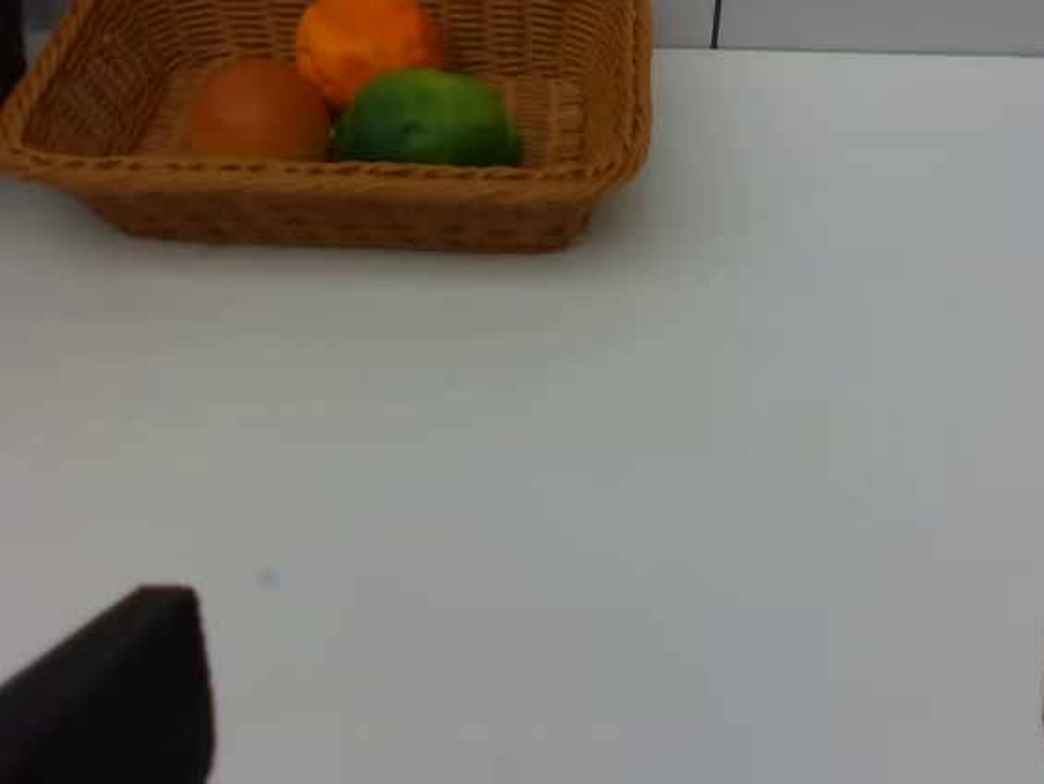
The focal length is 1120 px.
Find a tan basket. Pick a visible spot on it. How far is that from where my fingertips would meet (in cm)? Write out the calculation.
Where the fingertips would meet: pixel (618, 624), depth ≈ 12.0 cm
Tan basket: pixel (557, 139), depth ≈ 61.0 cm
Ahead = object depth - fingertip depth = 61.0 - 12.0 = 49.0 cm
Right of the fingertips ≈ -2.3 cm
Down from the fingertips ≈ -14.1 cm
Total distance = √(ahead² + right² + down²) = √(49.0² + (-2.3)² + (-14.1)²) = 51.0 cm
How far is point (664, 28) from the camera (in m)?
0.669
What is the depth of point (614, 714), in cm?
39.7
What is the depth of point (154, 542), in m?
0.444
